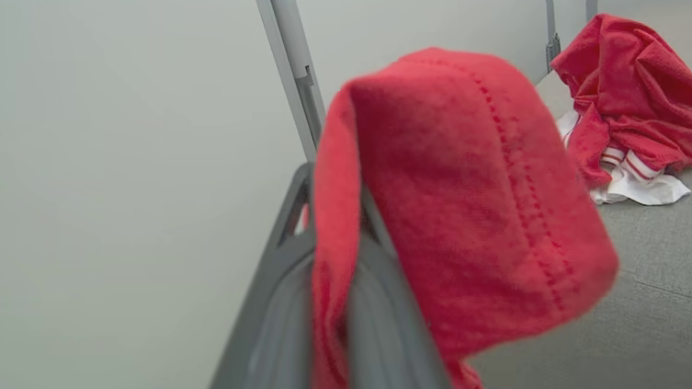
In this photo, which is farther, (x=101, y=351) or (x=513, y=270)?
(x=101, y=351)

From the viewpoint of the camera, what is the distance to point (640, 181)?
44.9 cm

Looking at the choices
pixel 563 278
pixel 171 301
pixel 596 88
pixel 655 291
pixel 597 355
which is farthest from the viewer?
pixel 171 301

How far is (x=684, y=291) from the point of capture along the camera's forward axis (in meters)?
0.387

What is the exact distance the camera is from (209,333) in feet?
2.171

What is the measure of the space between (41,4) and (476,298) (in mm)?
527

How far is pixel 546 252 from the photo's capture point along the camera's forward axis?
8.9cm

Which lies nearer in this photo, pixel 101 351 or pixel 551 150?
pixel 551 150

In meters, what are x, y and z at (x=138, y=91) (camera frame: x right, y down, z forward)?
(-0.248, -0.123, 0.524)

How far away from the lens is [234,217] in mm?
662

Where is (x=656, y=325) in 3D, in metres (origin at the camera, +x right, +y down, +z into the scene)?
(0.267, 0.112, 0.399)

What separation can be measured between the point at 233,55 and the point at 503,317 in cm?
59.4

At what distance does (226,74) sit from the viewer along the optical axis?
608 millimetres

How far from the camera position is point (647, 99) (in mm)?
449

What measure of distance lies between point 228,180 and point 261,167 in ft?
0.200

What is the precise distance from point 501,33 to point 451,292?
4.205 feet

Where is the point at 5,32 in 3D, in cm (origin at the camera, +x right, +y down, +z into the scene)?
(-33.6, -15.8, 41.6)

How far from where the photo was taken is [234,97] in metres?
0.626

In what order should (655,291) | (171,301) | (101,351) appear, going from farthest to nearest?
(171,301) → (101,351) → (655,291)

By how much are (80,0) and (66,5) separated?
1.6cm

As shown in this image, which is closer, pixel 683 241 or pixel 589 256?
pixel 589 256

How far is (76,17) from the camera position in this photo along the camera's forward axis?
46.0 centimetres

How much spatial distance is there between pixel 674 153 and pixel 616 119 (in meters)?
0.068
